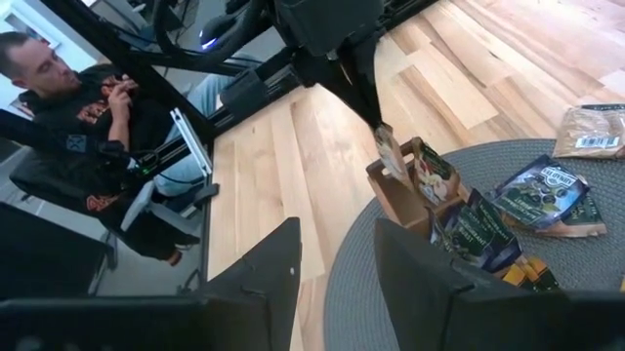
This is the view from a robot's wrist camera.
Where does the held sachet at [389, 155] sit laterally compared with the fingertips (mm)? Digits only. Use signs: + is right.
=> 60
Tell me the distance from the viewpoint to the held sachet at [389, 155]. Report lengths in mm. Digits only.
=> 282
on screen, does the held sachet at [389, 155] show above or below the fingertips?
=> above
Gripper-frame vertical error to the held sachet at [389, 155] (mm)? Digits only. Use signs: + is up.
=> -25
